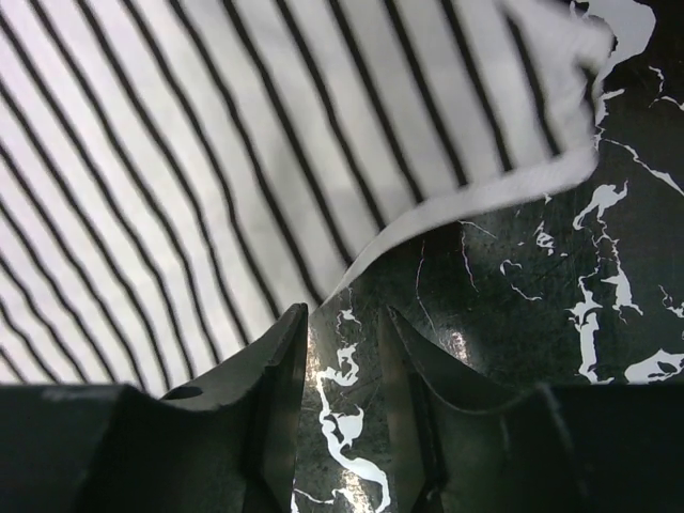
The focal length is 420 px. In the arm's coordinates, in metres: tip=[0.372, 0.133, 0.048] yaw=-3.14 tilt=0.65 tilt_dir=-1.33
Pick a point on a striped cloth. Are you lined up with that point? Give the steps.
Striped cloth: pixel (212, 159)
Spot straight below the gripper: (357, 284)
Error right in the picture ≈ -0.063 m
Error up in the picture ≈ 0.054 m
Picture right, in the arm's axes = (cos(yaw), sin(yaw)) = (cos(-3.14), sin(-3.14)) = (-1.000, -0.002)
Picture up, in the arm's axes = (-sin(yaw), cos(yaw)) = (0.002, -1.000)
Move = error right × picture right + error up × picture up = -0.063 × (-1.000, -0.002) + 0.054 × (0.002, -1.000) = (0.063, -0.054) m
New position = tip + move = (0.372, 0.133) + (0.063, -0.054) = (0.435, 0.079) m
Length of the move = √(0.063² + (-0.054)²) = 0.083 m
Lined up (within 0.02 m)? 0.083 ≥ 0.02, so no
